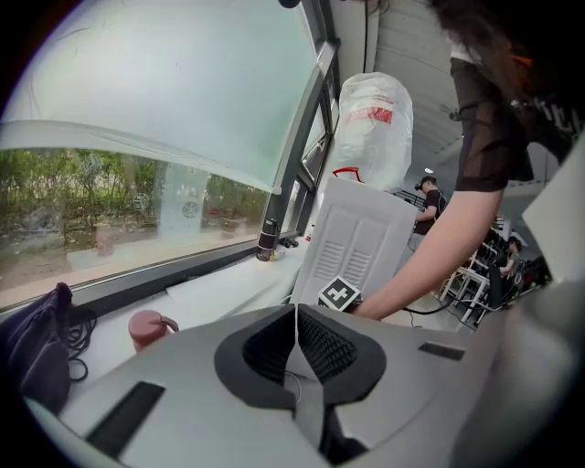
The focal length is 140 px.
1. Which one is closer up, pixel (189, 134) or pixel (286, 172)?
pixel (189, 134)
2. dist pixel (228, 324) to pixel (189, 134)?
54.3 centimeters
3. How far is pixel (207, 141) from me, looking through this camera?
39.3 centimeters
4. Which has the larger distance to the camera, pixel (188, 237) or pixel (228, 324)?
pixel (188, 237)
5. Please report the distance between the lens and pixel (404, 239).
33.0 centimeters
6. Distance from camera to pixel (328, 324): does it exceed 2.9 centimeters?
yes
